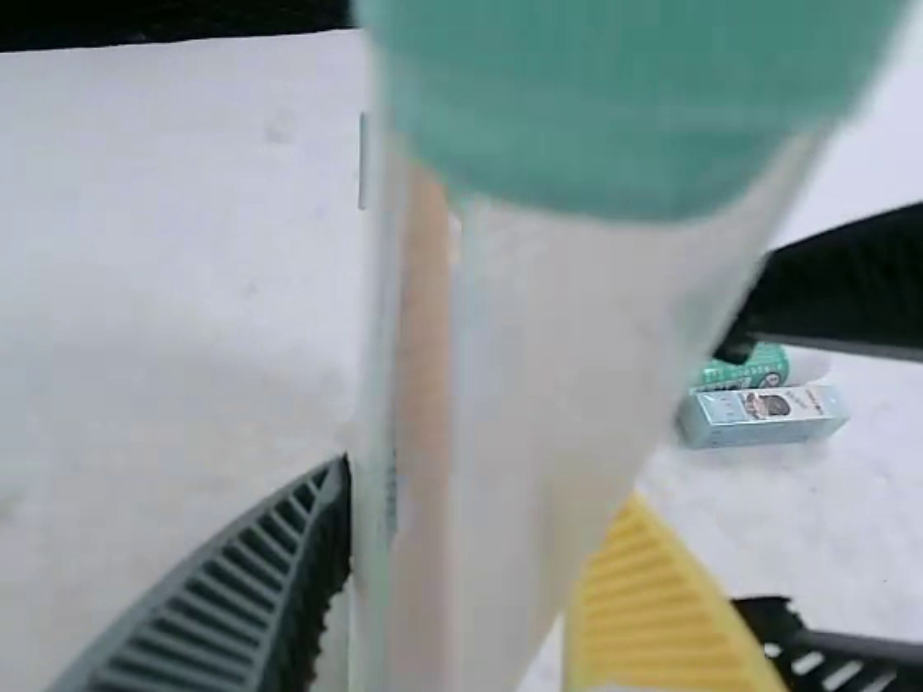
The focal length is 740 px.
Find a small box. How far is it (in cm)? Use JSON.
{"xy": [782, 416], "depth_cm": 27.6}
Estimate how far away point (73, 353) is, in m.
0.288
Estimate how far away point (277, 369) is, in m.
0.291
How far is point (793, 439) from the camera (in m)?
0.285
